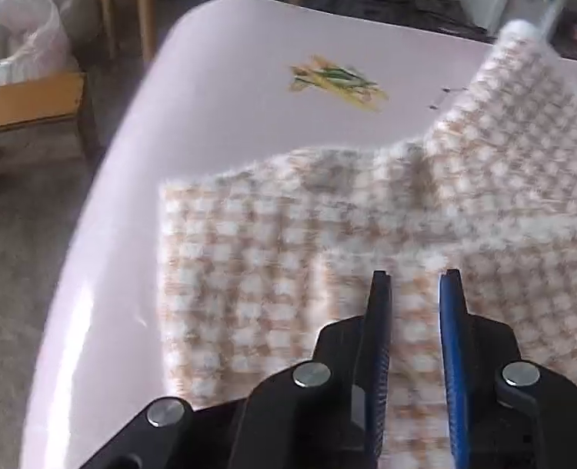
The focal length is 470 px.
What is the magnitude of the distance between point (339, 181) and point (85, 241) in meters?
0.134

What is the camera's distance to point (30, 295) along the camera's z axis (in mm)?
723

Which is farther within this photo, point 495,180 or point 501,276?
point 495,180

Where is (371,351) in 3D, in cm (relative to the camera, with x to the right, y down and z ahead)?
(1.5, 2.3, 9.1)

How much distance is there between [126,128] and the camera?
0.286 metres

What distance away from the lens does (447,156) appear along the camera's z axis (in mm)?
241

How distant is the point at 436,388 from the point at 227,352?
7.7 cm

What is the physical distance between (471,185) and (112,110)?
95.3 cm

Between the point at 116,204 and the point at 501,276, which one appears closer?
the point at 501,276

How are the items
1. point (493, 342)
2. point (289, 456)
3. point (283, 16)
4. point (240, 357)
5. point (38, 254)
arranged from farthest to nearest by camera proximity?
point (38, 254), point (283, 16), point (240, 357), point (493, 342), point (289, 456)

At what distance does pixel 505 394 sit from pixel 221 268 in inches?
5.08

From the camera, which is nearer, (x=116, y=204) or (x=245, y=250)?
(x=245, y=250)

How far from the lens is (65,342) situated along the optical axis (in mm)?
189

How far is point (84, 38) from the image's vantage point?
1128 mm

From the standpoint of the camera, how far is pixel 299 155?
0.236m

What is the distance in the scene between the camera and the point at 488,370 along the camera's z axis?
81 mm

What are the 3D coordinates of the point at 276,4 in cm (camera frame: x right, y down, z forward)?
(-1.8, -19.1, 36.7)

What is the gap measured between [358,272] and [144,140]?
0.524ft

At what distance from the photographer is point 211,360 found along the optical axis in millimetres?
172

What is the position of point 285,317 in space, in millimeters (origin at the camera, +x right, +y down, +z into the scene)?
(-2, 32, 184)

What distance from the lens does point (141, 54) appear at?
113.7 cm

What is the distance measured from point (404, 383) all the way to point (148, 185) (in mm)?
162

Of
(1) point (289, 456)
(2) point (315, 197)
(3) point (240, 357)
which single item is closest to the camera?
(1) point (289, 456)
